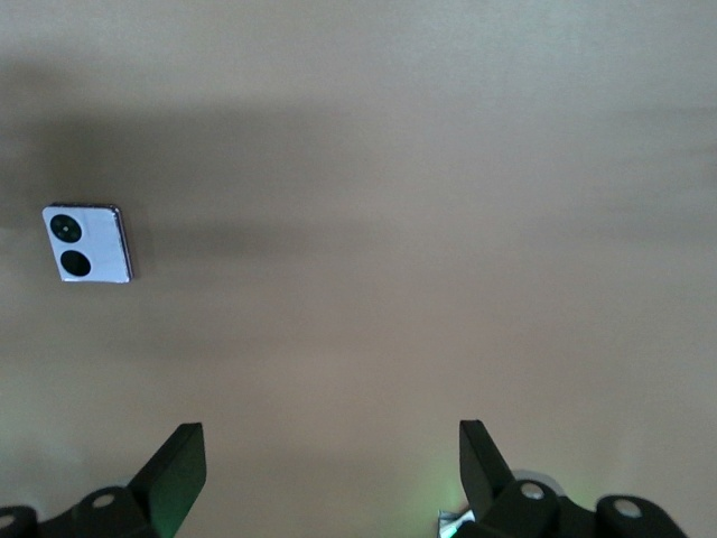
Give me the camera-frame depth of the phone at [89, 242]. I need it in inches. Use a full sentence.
In this image, the depth of the phone at [89, 242] is roughly 17.7 inches.
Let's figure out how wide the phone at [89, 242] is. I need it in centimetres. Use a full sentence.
From the image, the width of the phone at [89, 242] is estimated at 7.8 centimetres.
